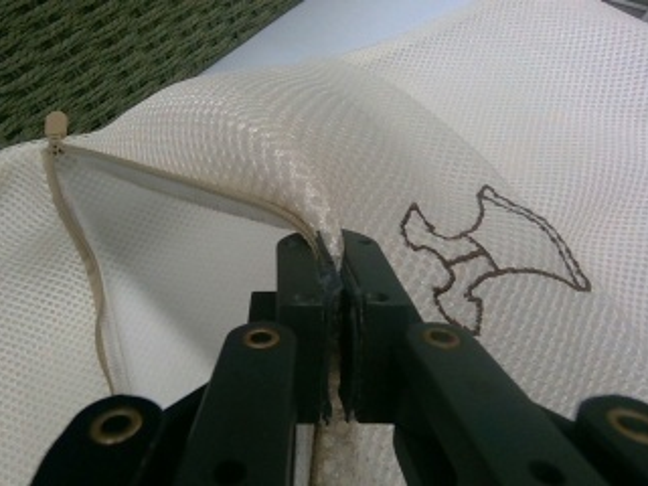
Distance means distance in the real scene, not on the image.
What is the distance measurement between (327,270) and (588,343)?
0.165 m

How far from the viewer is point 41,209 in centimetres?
20.8

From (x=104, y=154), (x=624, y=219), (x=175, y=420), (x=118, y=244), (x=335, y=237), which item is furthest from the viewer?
(x=624, y=219)

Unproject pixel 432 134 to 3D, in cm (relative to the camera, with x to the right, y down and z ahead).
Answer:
(6.3, -6.4, 26.5)

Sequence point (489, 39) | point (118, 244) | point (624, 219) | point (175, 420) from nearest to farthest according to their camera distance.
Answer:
point (175, 420) → point (118, 244) → point (624, 219) → point (489, 39)

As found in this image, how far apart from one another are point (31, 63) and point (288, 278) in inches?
9.48

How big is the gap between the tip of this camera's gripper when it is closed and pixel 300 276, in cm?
2.0

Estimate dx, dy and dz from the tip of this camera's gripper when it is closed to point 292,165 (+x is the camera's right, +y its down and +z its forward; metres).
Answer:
(-0.009, -0.030, 0.022)

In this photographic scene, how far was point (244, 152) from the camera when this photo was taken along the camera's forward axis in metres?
0.149

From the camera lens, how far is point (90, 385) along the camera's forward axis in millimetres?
209

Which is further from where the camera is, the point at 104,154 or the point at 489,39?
the point at 489,39

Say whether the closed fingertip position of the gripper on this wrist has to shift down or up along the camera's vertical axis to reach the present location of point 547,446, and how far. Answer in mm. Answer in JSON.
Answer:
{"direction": "down", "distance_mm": 18}

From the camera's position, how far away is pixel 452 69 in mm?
308

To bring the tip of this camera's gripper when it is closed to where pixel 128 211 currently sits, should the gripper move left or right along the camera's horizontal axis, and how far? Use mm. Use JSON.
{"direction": "left", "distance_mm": 95}

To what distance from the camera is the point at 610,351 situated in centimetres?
21.2

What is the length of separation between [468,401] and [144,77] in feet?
1.002

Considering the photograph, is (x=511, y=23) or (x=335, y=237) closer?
(x=335, y=237)

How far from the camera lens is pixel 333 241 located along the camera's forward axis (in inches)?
4.61

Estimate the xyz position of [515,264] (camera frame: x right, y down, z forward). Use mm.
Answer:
(93, 10, 225)

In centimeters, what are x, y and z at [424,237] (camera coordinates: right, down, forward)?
(4.6, -0.2, 21.1)

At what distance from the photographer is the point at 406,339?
3.07 inches

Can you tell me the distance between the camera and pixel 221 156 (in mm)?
158

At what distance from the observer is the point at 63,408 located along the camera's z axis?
20.3cm

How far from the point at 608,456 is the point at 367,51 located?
0.295 m

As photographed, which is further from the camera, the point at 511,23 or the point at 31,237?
the point at 511,23

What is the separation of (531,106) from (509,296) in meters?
0.150
